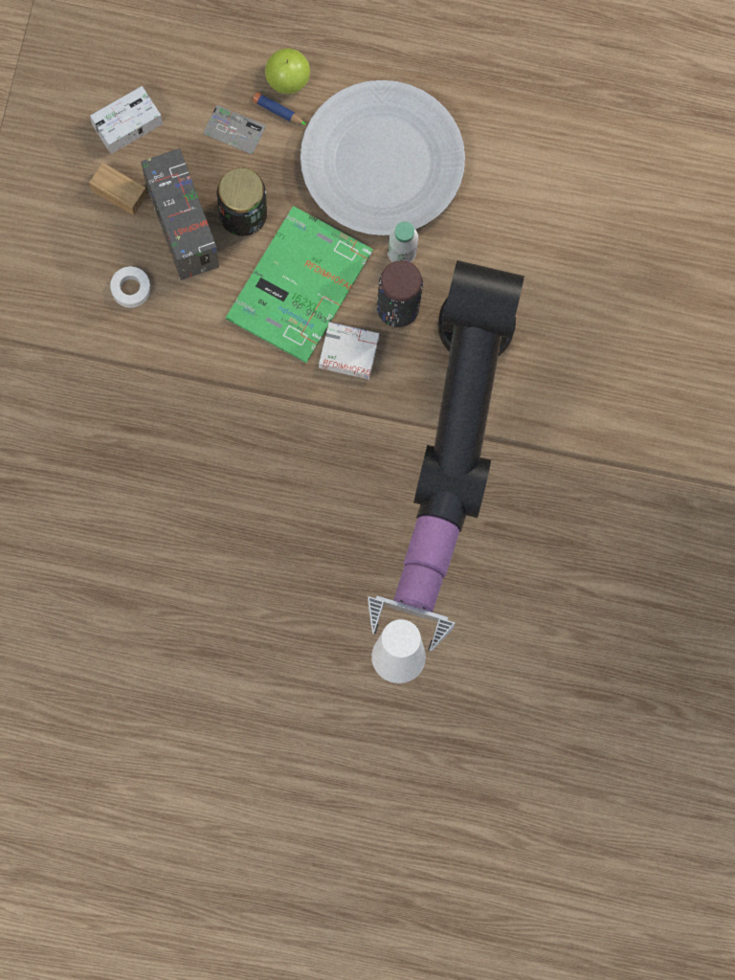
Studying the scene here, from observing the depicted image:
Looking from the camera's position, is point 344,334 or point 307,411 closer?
point 344,334

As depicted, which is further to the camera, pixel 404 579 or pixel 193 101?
pixel 193 101

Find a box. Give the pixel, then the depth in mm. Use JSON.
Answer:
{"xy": [126, 120], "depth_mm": 3419}

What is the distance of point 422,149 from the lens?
3.460 m

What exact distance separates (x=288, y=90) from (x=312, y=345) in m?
0.413

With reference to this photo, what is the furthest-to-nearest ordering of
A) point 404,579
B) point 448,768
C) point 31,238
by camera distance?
point 448,768
point 31,238
point 404,579

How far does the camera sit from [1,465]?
4.046m

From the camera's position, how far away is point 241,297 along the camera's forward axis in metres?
3.393

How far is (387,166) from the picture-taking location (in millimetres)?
3452

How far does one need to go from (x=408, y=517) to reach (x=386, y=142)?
83.9cm

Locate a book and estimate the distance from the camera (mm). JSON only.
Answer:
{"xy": [299, 284], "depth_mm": 3400}

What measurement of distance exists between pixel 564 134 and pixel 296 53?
44.4cm

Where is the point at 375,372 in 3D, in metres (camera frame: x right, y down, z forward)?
(0.013, -0.181, 3.381)

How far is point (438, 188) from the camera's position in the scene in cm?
343.7

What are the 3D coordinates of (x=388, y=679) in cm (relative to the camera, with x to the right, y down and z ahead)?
(3.0, 27.8, 320.7)

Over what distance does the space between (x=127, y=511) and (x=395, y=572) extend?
19.97 inches

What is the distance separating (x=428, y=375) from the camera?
3.382m

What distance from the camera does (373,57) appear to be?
13.927ft

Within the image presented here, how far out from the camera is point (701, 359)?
11.152 ft
